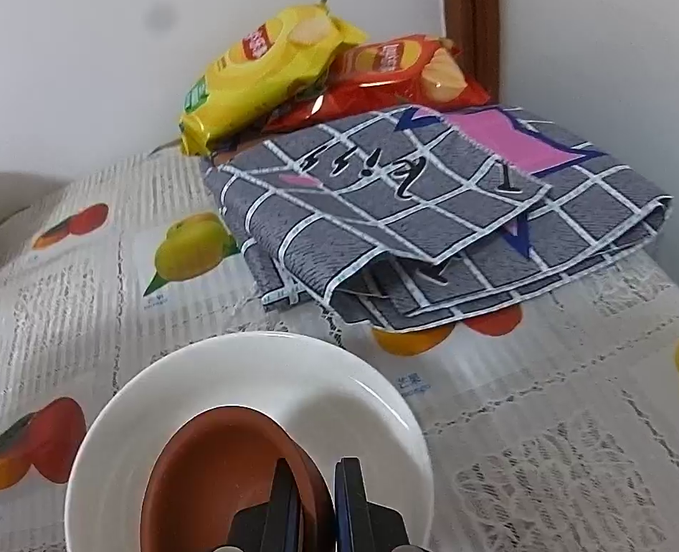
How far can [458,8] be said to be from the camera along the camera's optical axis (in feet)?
1.579

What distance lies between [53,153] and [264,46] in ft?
0.915

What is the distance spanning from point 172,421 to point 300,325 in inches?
3.69

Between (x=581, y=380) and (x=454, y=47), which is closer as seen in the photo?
(x=581, y=380)

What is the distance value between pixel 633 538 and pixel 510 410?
84 millimetres

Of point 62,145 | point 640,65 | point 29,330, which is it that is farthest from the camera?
point 62,145

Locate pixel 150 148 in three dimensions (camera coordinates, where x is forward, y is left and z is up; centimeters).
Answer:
(47.6, 21.8, 15.9)

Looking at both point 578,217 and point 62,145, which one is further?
point 62,145

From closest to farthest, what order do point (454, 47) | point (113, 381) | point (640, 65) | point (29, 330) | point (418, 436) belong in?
1. point (418, 436)
2. point (113, 381)
3. point (29, 330)
4. point (640, 65)
5. point (454, 47)

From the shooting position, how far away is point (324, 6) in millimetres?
357

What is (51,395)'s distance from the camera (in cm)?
22.0

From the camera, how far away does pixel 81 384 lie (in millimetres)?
224

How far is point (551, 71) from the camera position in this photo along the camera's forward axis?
0.435m

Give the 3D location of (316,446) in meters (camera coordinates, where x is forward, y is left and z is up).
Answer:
(0.155, 0.008, -0.063)

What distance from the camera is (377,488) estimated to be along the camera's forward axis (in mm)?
135

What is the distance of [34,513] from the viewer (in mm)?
165

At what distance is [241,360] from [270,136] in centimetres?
29.4

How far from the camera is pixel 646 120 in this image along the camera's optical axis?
0.335 meters

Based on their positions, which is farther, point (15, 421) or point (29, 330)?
point (29, 330)

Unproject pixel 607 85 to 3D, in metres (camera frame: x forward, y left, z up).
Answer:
(0.366, -0.273, 0.210)

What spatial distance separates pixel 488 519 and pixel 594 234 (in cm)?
17.4

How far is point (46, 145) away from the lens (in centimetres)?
41.9

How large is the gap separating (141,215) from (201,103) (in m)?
0.112
